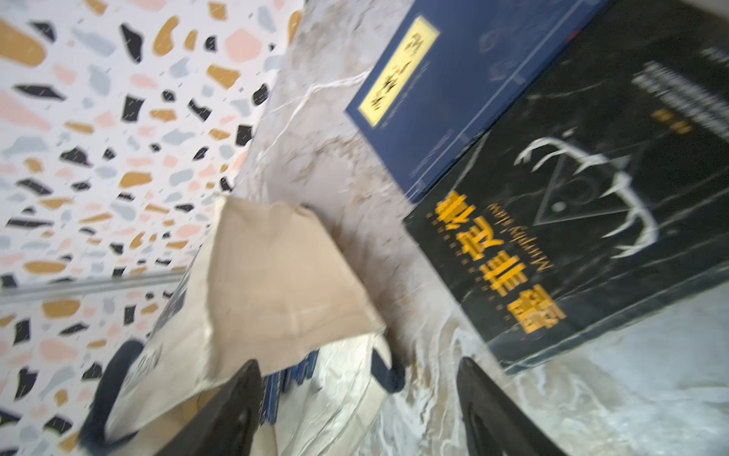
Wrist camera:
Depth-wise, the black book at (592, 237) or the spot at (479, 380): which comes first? The nearer to the camera, of the black book at (592, 237) and the spot at (479, 380), is the spot at (479, 380).
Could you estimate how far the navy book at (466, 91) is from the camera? From the viewpoint of this photo, the navy book at (466, 91) is 203 mm away.
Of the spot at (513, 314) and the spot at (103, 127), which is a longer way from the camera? Between the spot at (103, 127) and the spot at (513, 314), the one that lies farther from the camera is the spot at (103, 127).
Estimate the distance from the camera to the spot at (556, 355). The camera sees the spot at (556, 355) at a depth of 176 mm.
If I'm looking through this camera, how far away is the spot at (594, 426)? The image puts the spot at (594, 426) at a depth of 173 mm.
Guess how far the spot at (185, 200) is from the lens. The camera sees the spot at (185, 200) at a depth of 647 mm.
